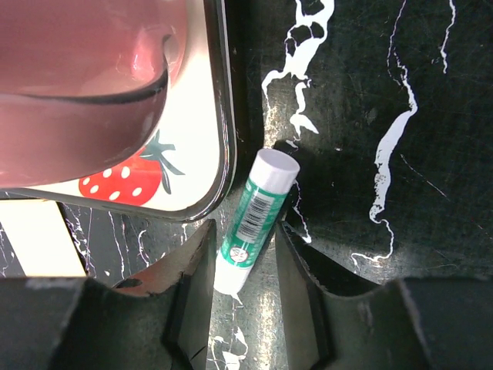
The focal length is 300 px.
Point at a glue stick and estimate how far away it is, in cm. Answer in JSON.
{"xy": [274, 169], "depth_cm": 12.4}
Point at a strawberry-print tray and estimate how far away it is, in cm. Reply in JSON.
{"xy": [177, 179], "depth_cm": 16.8}
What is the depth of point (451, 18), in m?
0.098
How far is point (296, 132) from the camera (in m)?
0.135
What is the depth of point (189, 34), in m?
0.124
